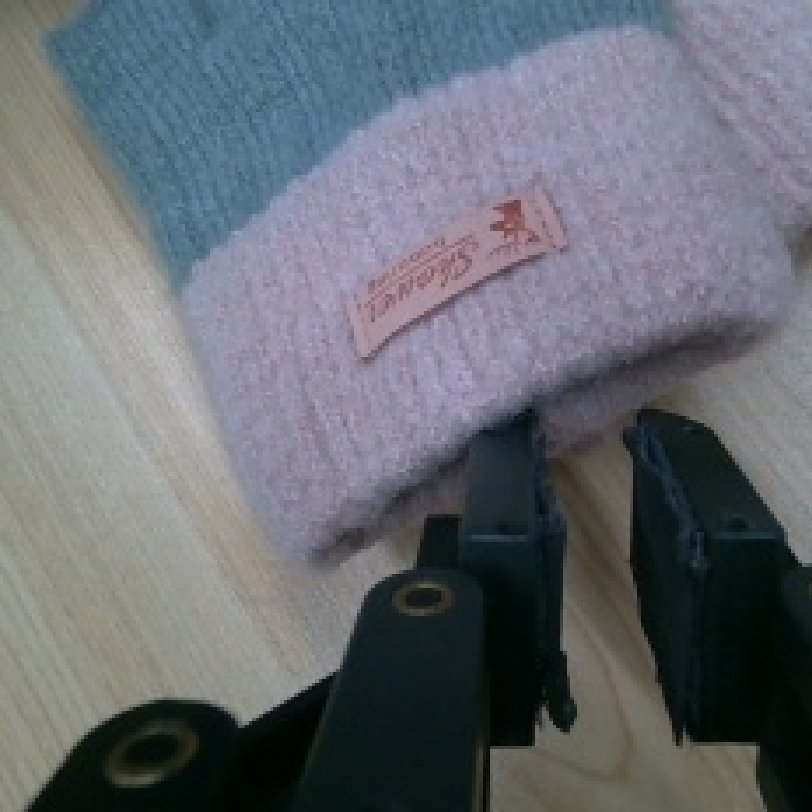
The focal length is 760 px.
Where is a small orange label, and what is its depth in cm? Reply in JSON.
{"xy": [453, 271], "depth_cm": 10.8}
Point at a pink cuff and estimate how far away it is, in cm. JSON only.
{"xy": [481, 351], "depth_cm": 10.6}
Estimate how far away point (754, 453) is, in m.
0.125
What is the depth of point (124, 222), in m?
0.149
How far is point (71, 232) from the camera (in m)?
0.150
